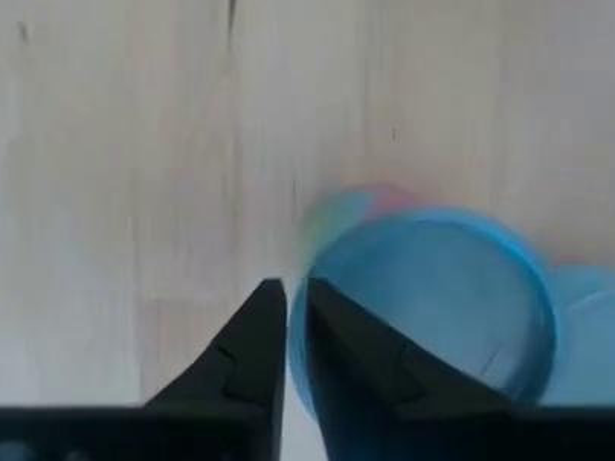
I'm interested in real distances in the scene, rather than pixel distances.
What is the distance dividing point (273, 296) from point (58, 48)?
16.3 cm

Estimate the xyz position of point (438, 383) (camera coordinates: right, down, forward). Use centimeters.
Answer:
(1.6, 1.9, 6.5)

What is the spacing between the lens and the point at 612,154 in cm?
19.6

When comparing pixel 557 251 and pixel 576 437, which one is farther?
pixel 557 251

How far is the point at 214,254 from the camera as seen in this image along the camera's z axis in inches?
8.02

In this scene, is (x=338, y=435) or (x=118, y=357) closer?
(x=338, y=435)

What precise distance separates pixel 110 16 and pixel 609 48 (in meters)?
0.188

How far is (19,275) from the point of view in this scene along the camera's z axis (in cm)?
20.6

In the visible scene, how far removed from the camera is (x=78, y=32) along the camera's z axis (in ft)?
0.624

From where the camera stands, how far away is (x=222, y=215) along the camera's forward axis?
20.1 cm

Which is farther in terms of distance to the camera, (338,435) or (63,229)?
(63,229)

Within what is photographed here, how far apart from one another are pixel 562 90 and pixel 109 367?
0.214 metres

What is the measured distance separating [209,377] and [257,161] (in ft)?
0.470

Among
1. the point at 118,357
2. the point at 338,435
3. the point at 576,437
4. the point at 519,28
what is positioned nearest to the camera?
the point at 576,437

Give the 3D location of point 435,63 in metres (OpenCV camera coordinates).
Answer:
(0.047, -0.063, 0.192)

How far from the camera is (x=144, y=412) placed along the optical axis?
1.31 inches

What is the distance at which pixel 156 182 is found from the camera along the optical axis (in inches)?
7.85

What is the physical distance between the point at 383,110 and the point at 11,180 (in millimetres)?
160

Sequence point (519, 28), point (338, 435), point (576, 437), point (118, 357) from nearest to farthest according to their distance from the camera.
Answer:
point (576, 437) → point (338, 435) → point (519, 28) → point (118, 357)

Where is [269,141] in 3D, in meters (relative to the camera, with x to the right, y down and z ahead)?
(-0.016, -0.036, 0.196)

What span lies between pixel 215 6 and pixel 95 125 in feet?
0.227

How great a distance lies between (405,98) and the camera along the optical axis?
0.194 metres

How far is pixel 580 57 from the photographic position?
19.1cm
